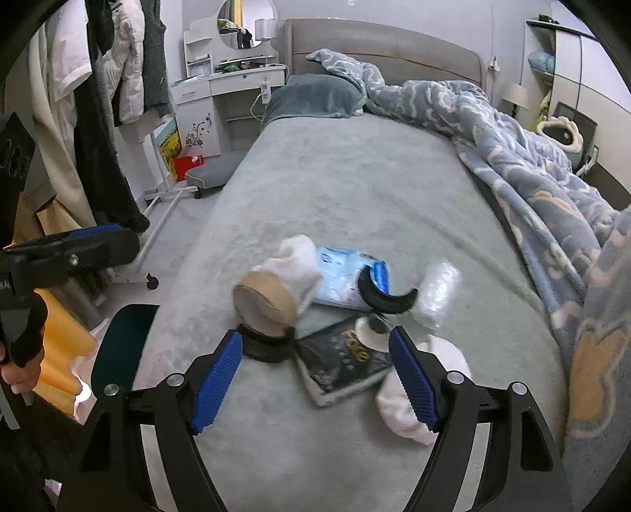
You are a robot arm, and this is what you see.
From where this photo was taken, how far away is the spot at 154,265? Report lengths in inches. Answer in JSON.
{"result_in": 34.0}

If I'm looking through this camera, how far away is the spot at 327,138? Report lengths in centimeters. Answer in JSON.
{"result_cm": 56.5}

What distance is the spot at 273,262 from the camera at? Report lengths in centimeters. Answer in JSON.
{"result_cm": 17.6}

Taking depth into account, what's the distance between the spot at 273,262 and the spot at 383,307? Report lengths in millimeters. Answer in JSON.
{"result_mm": 92}

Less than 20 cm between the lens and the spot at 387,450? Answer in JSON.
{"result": true}

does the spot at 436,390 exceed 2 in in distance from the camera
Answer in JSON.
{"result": true}

